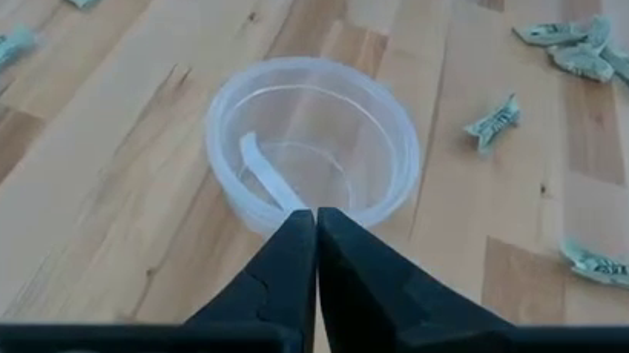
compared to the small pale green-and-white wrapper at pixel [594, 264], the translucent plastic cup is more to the left in this shot.
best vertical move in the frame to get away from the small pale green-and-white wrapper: up
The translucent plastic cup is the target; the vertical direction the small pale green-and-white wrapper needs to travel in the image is up.
